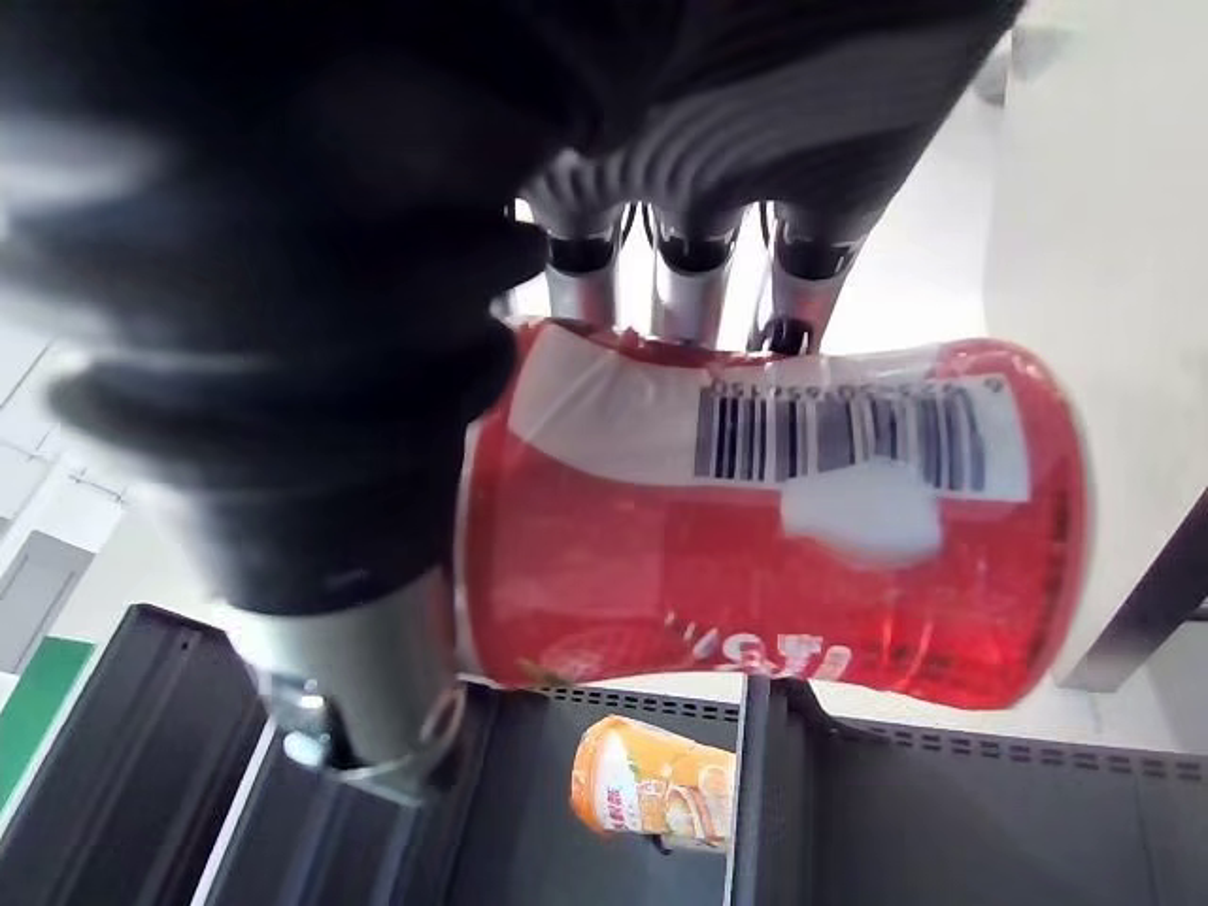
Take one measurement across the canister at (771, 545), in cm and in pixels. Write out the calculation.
True size ~ 5.1 cm
Opposite edges: (765, 673), (780, 358)
Size in pixels = sqrt((780 - 765)**2 + (673 - 358)**2) = 315 px
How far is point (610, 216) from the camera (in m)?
0.104
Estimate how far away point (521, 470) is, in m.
0.085
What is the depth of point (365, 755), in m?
0.075
